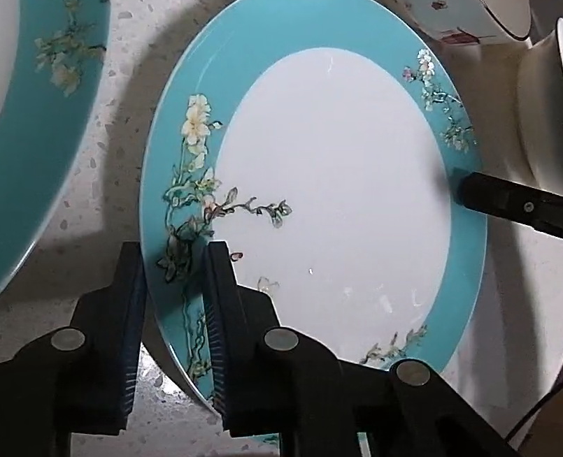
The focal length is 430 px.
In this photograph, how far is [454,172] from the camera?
0.224 meters

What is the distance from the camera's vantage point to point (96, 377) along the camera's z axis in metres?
0.071

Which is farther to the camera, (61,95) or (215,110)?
(215,110)

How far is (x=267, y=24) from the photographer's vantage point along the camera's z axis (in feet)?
0.465

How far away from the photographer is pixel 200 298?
0.421 ft

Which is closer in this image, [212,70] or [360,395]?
[360,395]

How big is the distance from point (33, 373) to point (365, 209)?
14.8 centimetres

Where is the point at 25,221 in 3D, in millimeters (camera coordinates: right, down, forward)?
(-58, 0, 86)

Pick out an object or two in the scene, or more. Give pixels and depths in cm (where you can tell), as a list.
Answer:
- small plate (328,189): 17.2 cm
- speckled counter (118,8)

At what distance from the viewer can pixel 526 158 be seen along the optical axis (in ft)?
1.063

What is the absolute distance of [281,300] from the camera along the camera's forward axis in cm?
15.7

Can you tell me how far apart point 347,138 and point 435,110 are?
67 mm

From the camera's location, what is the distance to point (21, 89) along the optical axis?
3.63 inches

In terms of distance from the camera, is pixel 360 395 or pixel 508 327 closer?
pixel 360 395

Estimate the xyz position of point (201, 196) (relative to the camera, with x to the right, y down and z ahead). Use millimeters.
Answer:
(-25, -10, 132)

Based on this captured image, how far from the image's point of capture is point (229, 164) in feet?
0.467

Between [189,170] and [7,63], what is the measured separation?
6.2cm

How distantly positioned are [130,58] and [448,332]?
0.191 m
